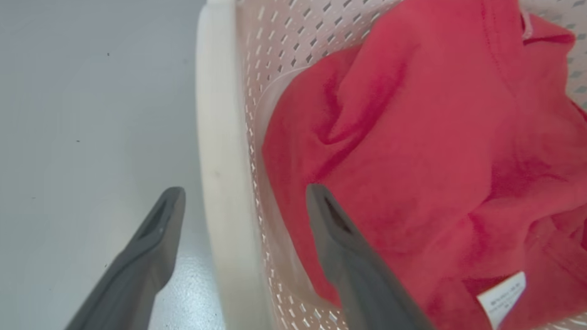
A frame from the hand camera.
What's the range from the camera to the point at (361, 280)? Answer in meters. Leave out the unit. 0.071
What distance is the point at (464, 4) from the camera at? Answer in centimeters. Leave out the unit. 17.5
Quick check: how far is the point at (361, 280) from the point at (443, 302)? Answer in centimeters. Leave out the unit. 13.1
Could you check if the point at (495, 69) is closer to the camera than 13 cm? No
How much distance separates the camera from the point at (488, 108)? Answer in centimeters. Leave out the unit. 16.9
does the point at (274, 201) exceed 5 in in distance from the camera Yes
